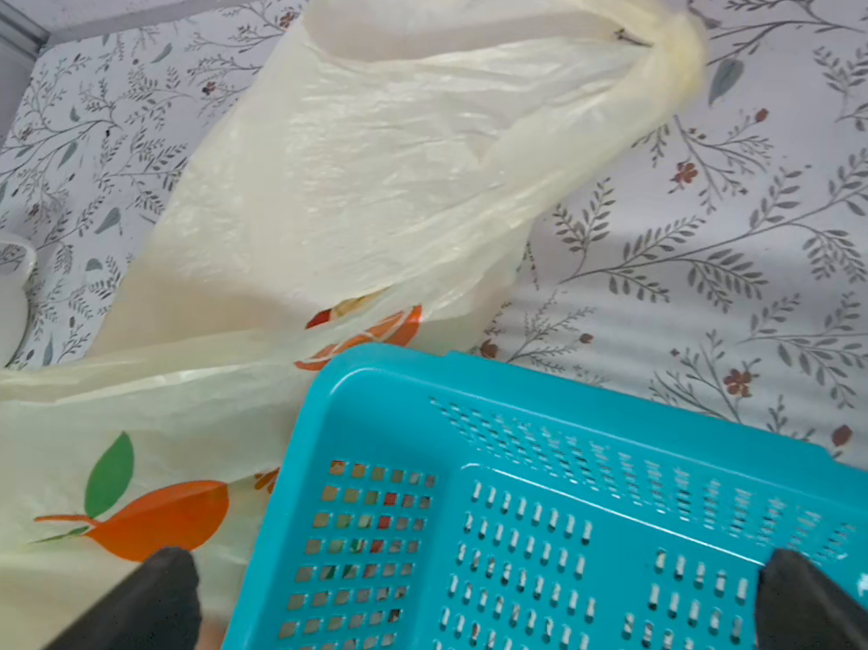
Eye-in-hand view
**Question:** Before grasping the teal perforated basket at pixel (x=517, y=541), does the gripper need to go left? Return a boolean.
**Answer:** false

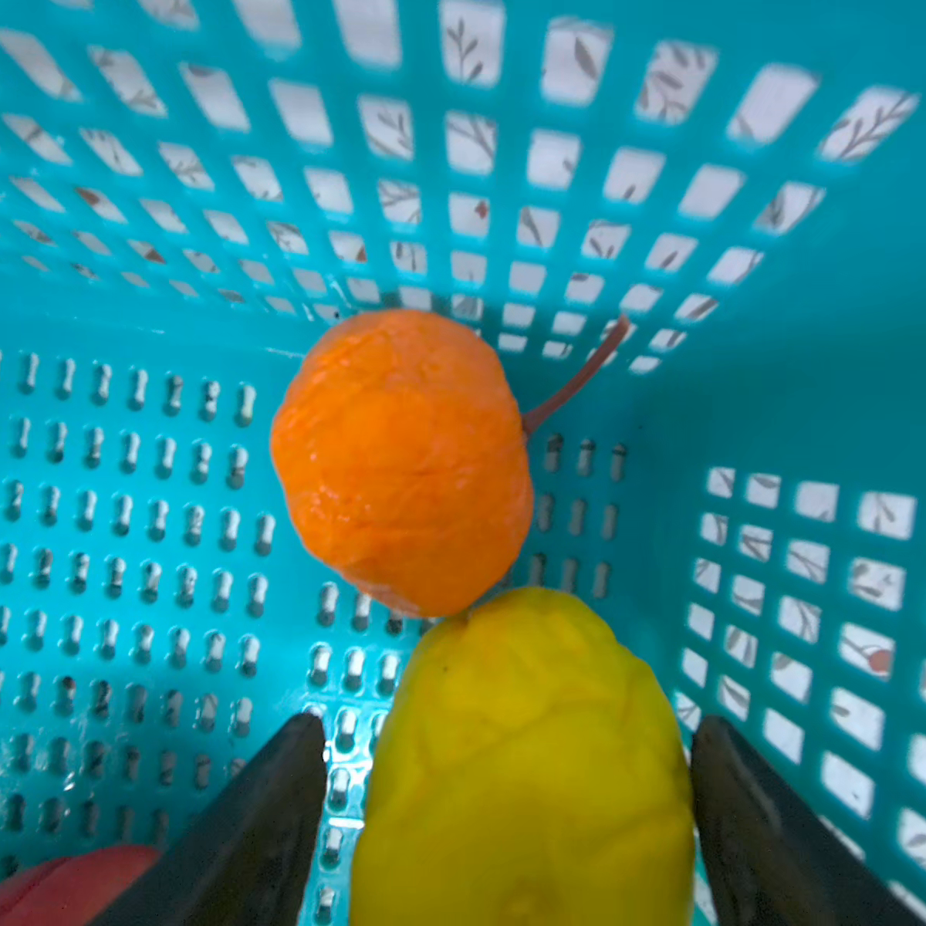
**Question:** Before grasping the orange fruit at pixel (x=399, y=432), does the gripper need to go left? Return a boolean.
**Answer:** true

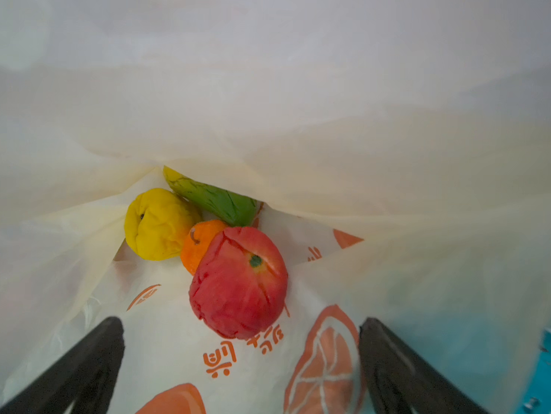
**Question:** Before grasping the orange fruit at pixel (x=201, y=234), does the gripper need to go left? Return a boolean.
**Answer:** true

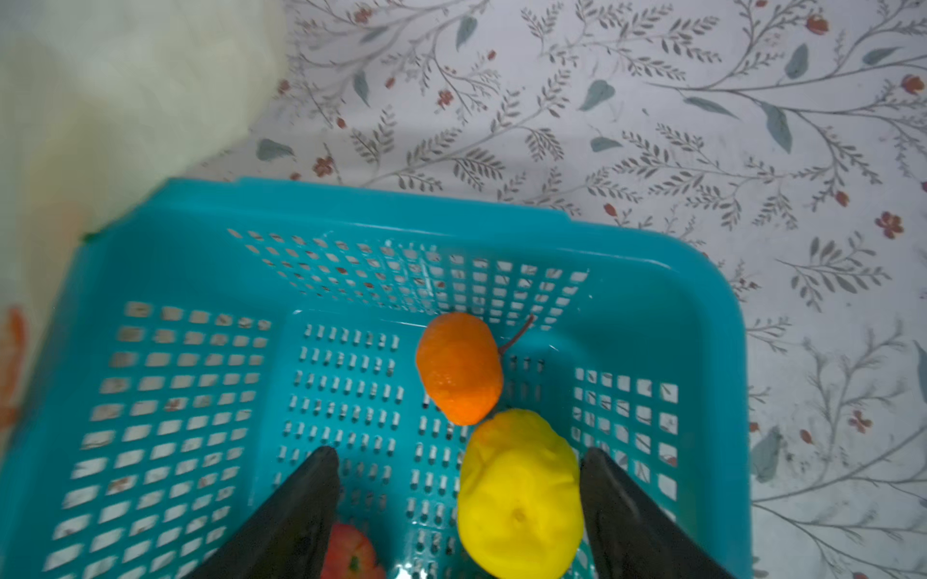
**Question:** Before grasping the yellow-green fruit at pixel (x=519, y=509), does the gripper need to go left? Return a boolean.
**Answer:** false

